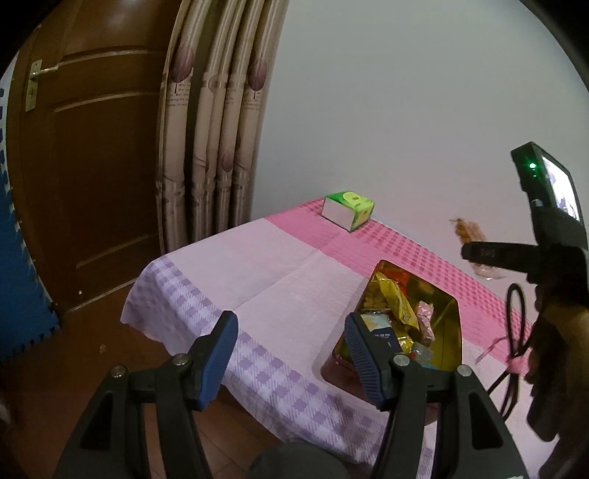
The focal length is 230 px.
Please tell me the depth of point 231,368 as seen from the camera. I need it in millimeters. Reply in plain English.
Close to 231 millimeters.
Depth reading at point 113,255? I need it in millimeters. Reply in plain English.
Its depth is about 762 millimeters.
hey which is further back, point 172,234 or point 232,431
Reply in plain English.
Point 172,234 is farther.
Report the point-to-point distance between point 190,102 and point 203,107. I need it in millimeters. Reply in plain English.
Best guess: 61 millimeters.
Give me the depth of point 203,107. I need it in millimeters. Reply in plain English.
It's roughly 596 millimeters from the lens.
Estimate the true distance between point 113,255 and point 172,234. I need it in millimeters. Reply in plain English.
Straight line: 316 millimeters.
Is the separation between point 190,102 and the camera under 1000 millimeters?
yes
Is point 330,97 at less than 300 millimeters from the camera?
no
